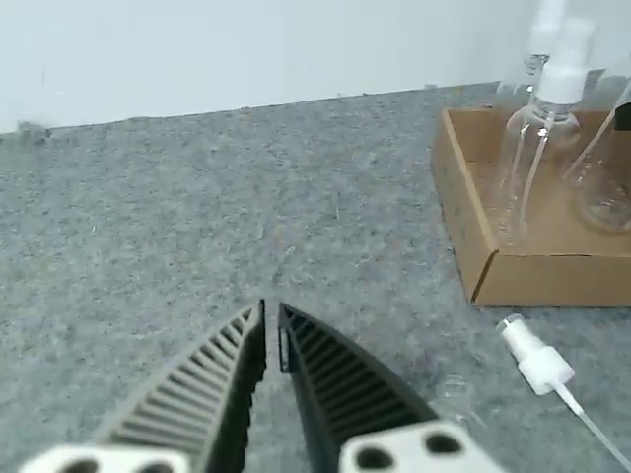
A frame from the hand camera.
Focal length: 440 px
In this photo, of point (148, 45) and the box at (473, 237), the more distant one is point (148, 45).
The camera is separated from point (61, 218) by 16.0 inches.
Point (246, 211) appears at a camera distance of 16.0 inches.
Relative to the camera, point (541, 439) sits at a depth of 10.2 inches.
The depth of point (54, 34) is 18.8 inches.
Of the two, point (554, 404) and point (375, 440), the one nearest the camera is point (375, 440).
